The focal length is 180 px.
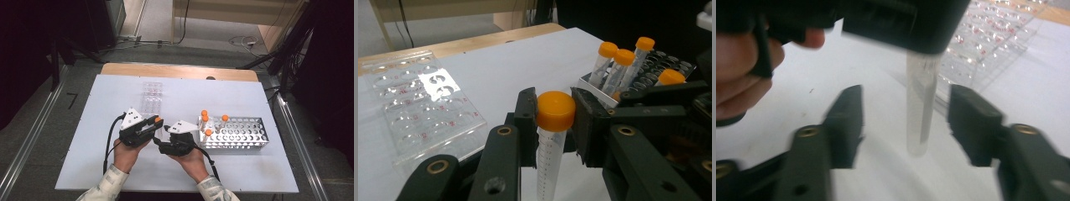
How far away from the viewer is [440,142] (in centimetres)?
15.4

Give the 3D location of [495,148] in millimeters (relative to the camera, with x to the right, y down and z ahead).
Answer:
(-13, 16, 62)

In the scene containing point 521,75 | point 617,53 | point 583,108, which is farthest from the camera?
point 521,75

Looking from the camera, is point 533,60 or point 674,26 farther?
point 674,26

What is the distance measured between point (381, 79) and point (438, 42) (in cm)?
177.9

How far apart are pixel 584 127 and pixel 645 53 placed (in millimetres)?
227

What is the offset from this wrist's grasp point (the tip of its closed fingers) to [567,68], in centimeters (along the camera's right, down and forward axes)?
(6.3, -7.5, 30.0)

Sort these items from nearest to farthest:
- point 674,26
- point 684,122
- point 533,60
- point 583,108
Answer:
point 583,108
point 684,122
point 533,60
point 674,26

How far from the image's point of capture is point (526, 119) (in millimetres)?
76

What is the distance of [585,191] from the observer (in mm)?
212

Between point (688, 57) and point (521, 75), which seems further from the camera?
point (688, 57)

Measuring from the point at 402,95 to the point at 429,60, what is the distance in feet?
0.223

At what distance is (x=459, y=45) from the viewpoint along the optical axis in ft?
1.492

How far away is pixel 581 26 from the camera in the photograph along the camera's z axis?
4.318ft

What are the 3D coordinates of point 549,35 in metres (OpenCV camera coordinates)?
(0.043, -0.191, 0.533)

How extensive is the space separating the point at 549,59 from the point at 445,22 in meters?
2.121

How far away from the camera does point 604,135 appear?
77 millimetres

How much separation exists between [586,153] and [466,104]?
14.7 cm

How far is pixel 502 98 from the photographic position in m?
0.308

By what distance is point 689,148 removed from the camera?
0.366 ft

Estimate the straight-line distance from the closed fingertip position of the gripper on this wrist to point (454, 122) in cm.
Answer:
10.5

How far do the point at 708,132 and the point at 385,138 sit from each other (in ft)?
1.019

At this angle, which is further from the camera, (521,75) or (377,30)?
(377,30)

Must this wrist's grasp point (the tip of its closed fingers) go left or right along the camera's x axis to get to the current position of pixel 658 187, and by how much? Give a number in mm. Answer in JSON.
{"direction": "right", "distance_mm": 21}

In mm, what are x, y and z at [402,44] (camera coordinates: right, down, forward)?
(-1083, -463, 1473)

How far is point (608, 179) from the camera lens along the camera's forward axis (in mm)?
73

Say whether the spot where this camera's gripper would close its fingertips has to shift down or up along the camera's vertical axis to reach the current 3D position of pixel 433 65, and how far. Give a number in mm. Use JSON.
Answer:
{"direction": "up", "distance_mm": 46}
